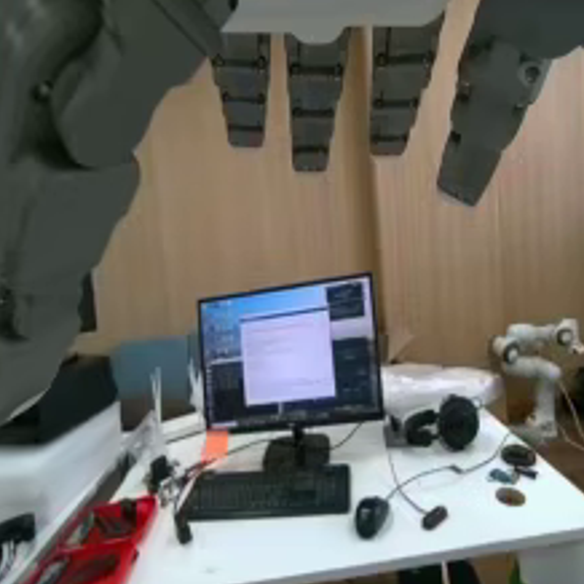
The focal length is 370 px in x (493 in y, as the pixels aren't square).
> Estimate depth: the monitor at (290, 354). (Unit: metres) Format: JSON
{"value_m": 1.09}
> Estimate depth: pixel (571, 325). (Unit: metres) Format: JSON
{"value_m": 2.40}
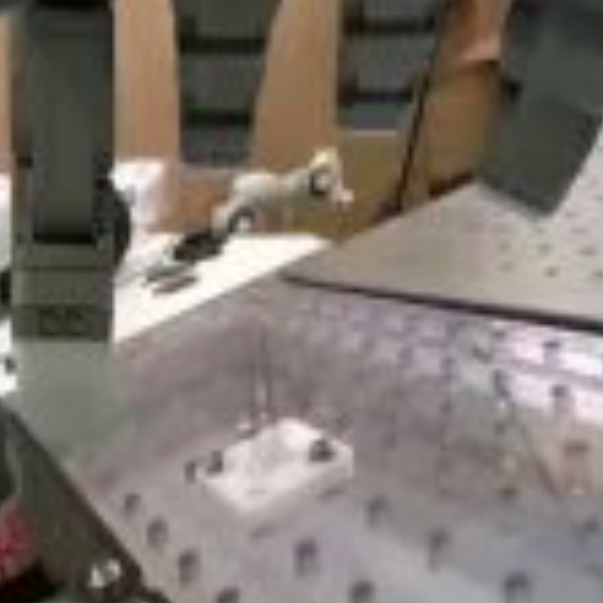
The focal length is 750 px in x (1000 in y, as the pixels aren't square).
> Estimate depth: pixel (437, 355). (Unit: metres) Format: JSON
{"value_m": 0.30}
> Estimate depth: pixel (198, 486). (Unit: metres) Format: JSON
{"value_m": 0.25}
